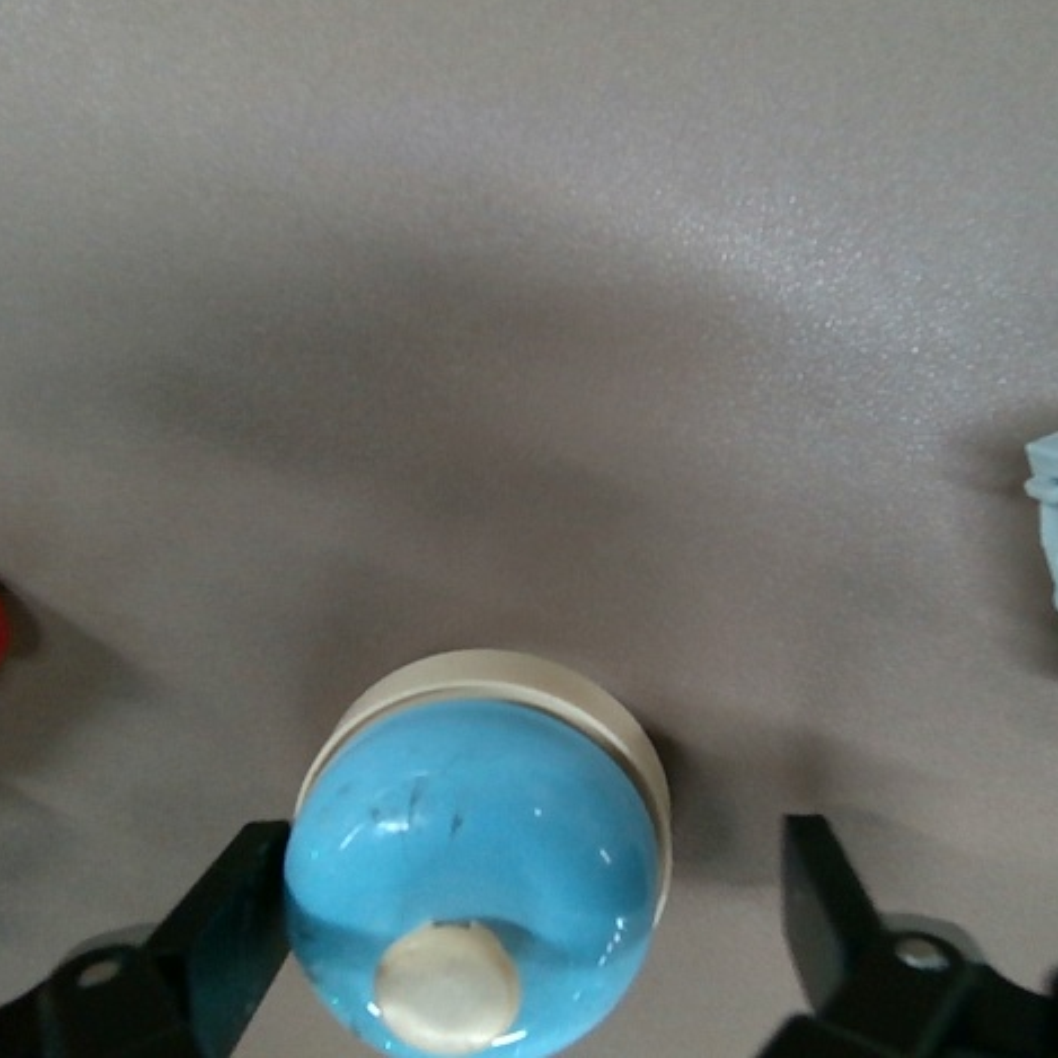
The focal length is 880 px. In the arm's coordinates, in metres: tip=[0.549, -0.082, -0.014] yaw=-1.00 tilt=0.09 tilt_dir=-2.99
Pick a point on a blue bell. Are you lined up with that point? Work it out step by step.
Blue bell: pixel (474, 885)
Going straight down, the gripper lands at: (538, 837)
Offset right in the image: about -0.004 m
Offset up in the image: about 0.019 m, after correcting for the viewing angle (in raw pixels, the point is below the landing spot)
Image right, in the arm's axes = (cos(yaw), sin(yaw)) = (cos(-1.00), sin(-1.00)) = (0.540, -0.841)
Image up, in the arm's axes = (-sin(yaw), cos(yaw)) = (0.841, 0.540)
Move = offset right * image right + offset up * image up = -0.004 * (0.540, -0.841) + 0.019 * (0.841, 0.540) = (0.014, 0.014) m
Goal = tip + move = (0.549, -0.082) + (0.014, 0.014) = (0.563, -0.068) m
Distance to move = sqrt(0.014^2 + 0.014^2) = 0.01980 m
Lined up (within 0.02 m)? 0.01980 < 0.02, so yes
